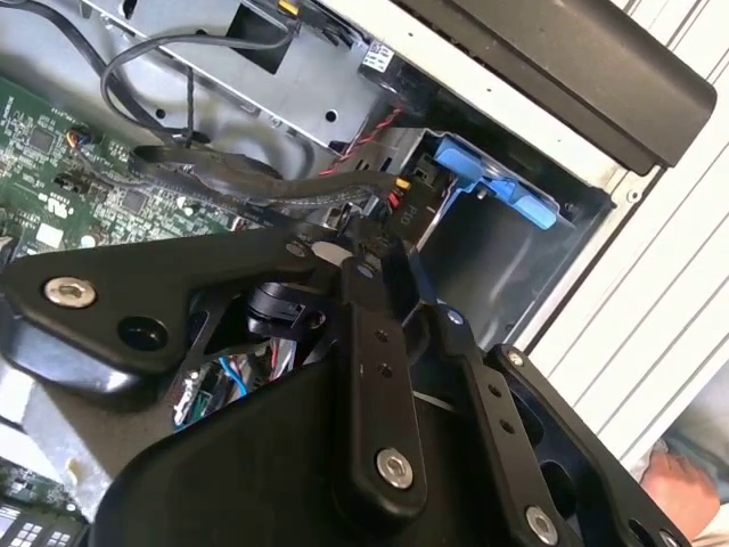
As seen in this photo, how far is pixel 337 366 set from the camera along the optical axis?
0.088m

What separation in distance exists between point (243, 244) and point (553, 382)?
1.125 ft

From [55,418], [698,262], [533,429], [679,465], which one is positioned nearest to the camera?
[55,418]

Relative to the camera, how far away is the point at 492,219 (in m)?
0.234

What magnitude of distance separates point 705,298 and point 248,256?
40.6 cm

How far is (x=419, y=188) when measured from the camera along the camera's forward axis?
160 millimetres

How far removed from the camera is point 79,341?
62mm

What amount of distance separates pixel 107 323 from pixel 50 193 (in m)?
0.259

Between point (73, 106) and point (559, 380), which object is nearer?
point (73, 106)

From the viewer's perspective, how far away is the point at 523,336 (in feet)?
0.541

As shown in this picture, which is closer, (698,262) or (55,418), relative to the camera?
(55,418)

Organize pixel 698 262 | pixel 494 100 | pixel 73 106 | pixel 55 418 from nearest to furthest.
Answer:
1. pixel 55 418
2. pixel 494 100
3. pixel 73 106
4. pixel 698 262

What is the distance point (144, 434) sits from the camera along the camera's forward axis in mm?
66

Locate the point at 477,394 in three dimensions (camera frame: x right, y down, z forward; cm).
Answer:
(2.2, 2.4, 8.8)

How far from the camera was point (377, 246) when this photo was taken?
5.75 inches

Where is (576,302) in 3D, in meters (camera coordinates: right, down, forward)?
(0.168, 0.023, 0.353)

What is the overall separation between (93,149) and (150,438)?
256 millimetres

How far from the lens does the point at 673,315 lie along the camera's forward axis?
0.367 m

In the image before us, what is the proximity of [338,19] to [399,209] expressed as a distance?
3.09 inches

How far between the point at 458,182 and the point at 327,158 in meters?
0.143

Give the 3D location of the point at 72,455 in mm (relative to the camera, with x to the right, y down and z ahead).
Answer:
(-41, 25, 62)

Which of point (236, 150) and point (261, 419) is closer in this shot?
point (261, 419)

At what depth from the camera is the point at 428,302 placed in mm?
123
